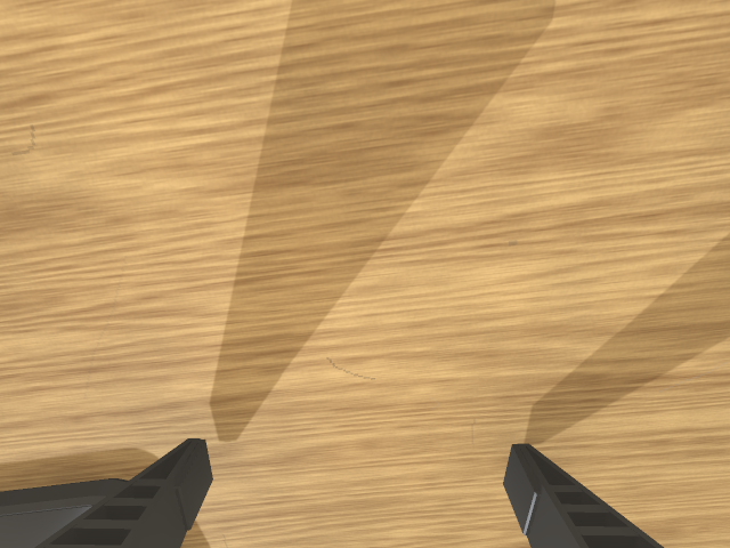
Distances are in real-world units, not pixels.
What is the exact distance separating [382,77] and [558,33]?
3.2cm

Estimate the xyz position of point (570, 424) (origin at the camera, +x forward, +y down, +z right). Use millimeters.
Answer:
(99, 43, 59)

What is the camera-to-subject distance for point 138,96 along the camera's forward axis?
0.217 ft

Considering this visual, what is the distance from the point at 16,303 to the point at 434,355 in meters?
0.103

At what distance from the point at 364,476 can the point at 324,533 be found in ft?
0.103

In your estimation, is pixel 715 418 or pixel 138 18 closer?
pixel 138 18

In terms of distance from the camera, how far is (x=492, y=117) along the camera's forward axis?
0.068 m

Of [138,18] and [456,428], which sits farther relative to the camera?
[456,428]

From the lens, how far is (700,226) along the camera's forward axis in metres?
0.076

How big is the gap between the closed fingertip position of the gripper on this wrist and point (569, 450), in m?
0.063

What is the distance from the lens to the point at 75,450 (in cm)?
10.3

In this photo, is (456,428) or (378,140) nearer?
(378,140)

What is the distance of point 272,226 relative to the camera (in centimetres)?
7.6

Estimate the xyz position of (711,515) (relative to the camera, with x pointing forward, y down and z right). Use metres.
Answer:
(0.115, 0.081, 0.116)

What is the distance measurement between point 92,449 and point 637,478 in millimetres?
167

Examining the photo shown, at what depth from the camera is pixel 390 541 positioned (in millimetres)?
121

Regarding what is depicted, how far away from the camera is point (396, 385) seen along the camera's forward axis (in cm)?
9.4

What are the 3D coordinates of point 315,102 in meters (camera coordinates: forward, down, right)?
(0.067, -0.033, -0.010)

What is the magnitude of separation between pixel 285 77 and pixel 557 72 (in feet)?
0.167

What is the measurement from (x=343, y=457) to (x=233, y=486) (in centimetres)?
3.8

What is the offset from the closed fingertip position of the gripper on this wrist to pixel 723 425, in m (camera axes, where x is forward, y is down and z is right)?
(0.002, -0.009, 0.105)

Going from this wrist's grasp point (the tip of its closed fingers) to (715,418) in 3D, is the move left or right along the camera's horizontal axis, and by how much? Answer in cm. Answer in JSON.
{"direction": "right", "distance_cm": 10.2}

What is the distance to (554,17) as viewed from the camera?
6.1 centimetres

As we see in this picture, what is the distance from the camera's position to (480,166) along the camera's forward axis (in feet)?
0.234
